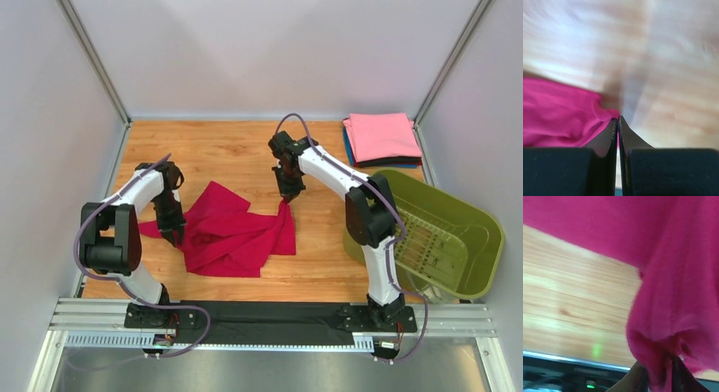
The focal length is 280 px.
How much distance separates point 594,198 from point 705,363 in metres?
0.106

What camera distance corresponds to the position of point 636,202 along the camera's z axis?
12.6 cm

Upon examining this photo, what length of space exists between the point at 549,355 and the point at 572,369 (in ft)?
0.097

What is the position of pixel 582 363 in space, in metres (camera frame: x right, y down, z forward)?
(-0.040, 0.074, 0.302)

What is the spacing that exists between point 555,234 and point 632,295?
0.066 m

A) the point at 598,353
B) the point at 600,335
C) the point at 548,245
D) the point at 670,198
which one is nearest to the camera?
the point at 670,198

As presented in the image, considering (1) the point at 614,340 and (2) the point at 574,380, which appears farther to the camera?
(2) the point at 574,380

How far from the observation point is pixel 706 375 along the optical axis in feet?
0.953

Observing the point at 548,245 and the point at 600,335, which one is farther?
the point at 600,335

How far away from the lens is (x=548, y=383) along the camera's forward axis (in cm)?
33.2

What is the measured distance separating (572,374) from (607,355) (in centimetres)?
5.1

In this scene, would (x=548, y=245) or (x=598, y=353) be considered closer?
(x=548, y=245)

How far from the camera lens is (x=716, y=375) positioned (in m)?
0.287

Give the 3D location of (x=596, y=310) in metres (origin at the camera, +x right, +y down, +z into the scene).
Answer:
(-0.017, 0.012, 0.212)

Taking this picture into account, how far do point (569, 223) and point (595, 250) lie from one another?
1.9 centimetres

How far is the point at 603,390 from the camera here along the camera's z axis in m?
0.296

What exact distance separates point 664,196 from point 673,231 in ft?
0.048

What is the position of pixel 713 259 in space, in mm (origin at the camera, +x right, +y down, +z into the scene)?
(42, -16, 127)

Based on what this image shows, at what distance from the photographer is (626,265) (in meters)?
0.167

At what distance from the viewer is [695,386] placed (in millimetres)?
94

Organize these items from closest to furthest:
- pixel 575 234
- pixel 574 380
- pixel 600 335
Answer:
pixel 575 234 < pixel 600 335 < pixel 574 380

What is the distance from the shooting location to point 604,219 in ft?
0.438

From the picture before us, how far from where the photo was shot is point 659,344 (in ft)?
0.460
